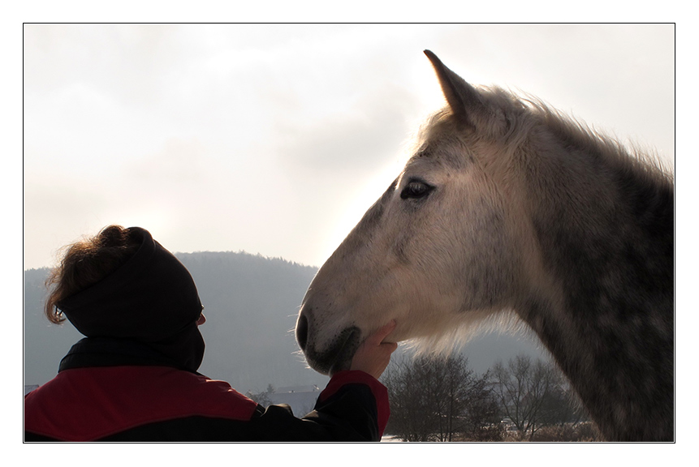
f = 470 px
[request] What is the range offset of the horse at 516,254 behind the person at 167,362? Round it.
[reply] 13 centimeters
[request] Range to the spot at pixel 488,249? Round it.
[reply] 98 centimeters
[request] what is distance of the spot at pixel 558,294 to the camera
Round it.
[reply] 93 centimeters
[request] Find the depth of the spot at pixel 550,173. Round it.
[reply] 94 centimeters
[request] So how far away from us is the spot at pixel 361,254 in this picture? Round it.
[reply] 103 centimeters
